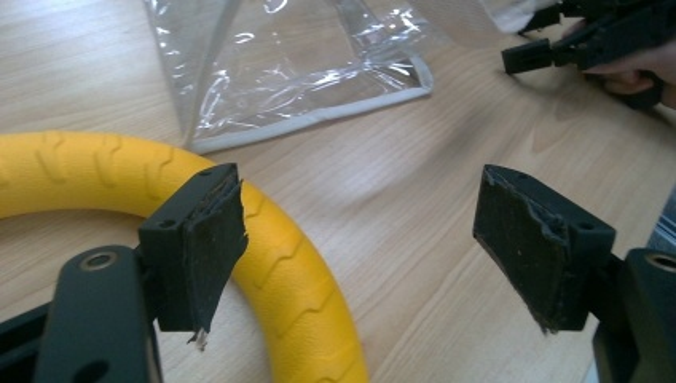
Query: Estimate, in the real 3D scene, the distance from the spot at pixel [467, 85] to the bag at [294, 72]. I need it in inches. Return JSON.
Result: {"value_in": 6}
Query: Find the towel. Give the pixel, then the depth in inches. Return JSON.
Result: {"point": null, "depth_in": null}
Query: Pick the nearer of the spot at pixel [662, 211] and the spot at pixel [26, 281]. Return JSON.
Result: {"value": "spot at pixel [26, 281]"}
